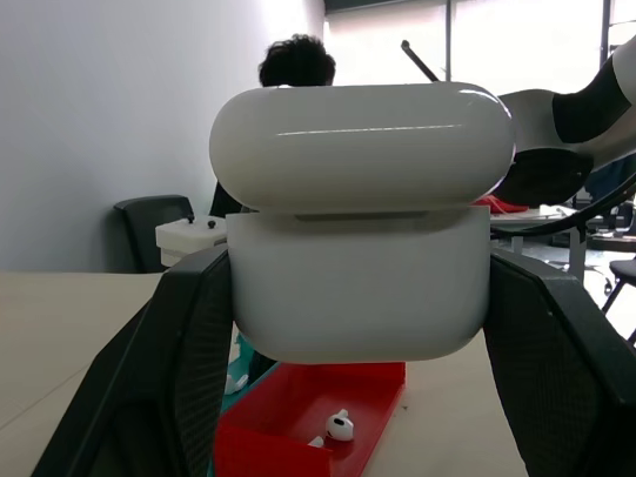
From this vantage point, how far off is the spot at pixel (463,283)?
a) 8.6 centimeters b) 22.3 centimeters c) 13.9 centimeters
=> a
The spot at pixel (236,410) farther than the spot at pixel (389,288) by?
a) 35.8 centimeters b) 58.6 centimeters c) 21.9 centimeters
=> c
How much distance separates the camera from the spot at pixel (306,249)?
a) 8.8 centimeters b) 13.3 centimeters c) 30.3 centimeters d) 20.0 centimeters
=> a
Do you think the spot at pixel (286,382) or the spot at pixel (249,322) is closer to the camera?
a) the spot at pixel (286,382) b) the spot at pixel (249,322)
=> b
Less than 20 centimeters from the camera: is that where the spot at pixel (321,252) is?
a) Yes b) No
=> a
